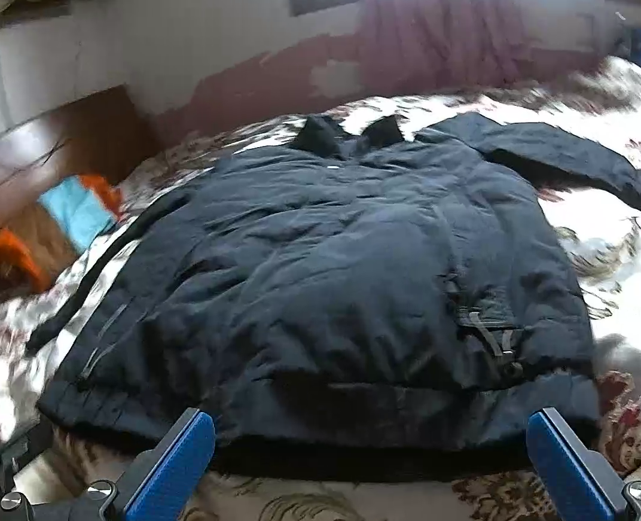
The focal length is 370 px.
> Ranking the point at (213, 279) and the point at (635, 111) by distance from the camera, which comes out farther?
point at (635, 111)
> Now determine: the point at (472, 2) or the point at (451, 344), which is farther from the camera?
point at (472, 2)
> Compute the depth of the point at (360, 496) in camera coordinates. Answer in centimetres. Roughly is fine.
22
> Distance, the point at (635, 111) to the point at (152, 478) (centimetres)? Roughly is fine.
139
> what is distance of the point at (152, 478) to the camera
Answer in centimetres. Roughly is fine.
7
